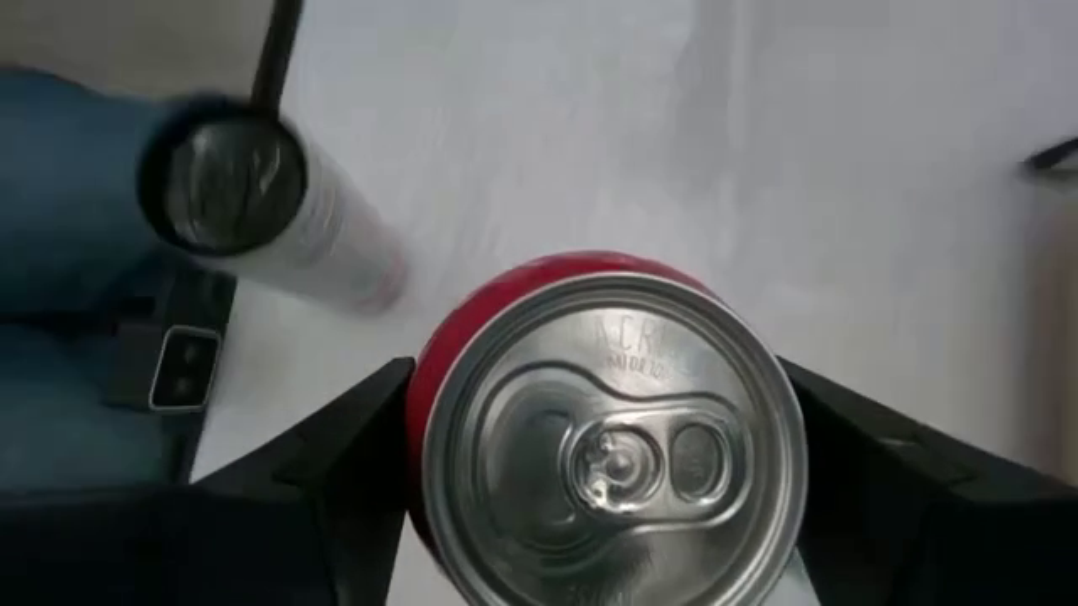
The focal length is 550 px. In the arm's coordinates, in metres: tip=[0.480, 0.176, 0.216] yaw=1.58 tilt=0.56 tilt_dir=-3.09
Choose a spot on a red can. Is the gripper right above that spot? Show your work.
Red can: pixel (607, 446)
Going straight down, the gripper lands at: (592, 397)
Gap right in the picture ≈ 0.001 m
Gap up in the picture ≈ -0.008 m
Picture right, in the arm's axes = (cos(yaw), sin(yaw)) = (cos(1.58), sin(1.58)) = (-0.009, 1.000)
Picture up, in the arm's axes = (-sin(yaw), cos(yaw)) = (-1.000, -0.009)
Move = gap right · picture right + gap up · picture up = 0.001 · (-0.009, 1.000) + (-0.008) · (-1.000, -0.009) = (0.008, 0.001) m
Target = tip + move = (0.480, 0.176) + (0.008, 0.001) = (0.488, 0.177) m
Distance to move = √(0.008² + 0.001²) = 0.008 m
Lined up (within 0.02 m)? 0.008 < 0.02, so yes
